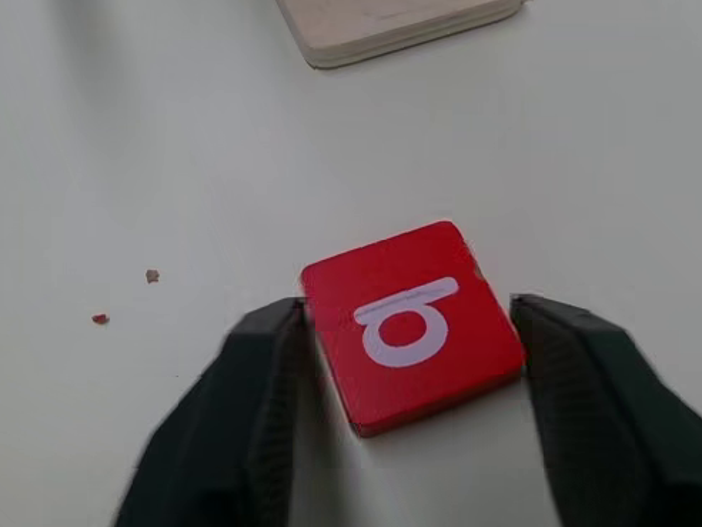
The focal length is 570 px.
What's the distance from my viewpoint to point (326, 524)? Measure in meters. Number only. 0.090
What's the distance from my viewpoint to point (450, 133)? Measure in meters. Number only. 0.134
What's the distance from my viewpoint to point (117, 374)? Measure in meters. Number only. 0.106
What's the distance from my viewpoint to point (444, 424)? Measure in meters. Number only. 0.097
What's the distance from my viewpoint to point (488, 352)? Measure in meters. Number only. 0.097
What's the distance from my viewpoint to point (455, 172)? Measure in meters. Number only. 0.128
